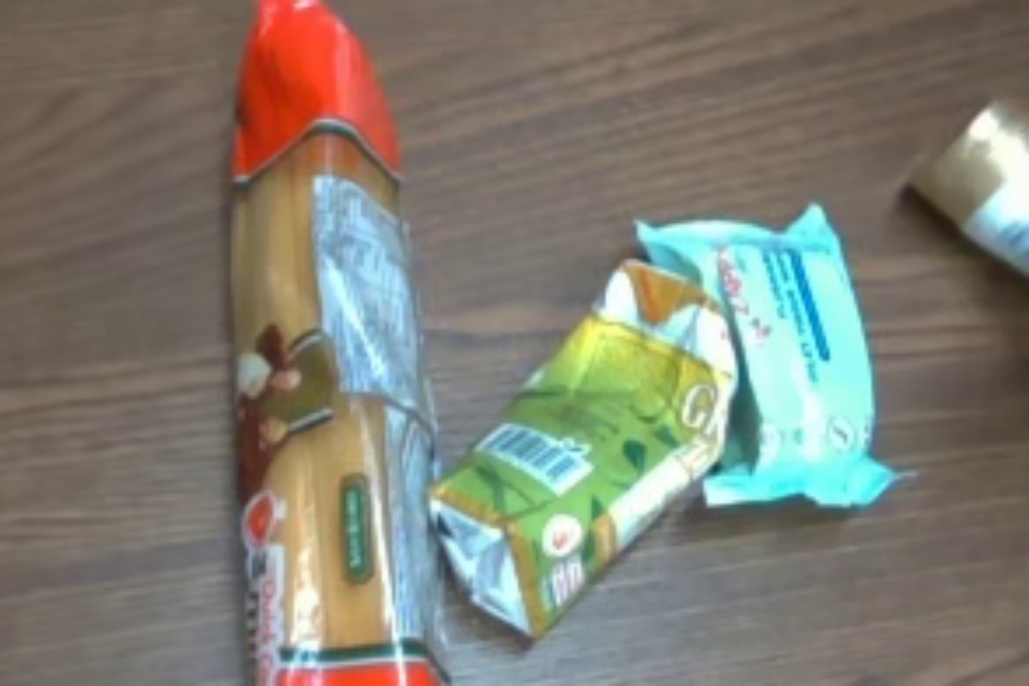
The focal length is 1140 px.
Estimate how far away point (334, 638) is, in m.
0.333
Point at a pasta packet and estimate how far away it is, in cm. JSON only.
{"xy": [327, 351], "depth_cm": 36.0}
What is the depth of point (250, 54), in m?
0.398
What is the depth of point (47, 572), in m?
0.389
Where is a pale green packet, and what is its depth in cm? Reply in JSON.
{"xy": [803, 418], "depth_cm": 38.9}
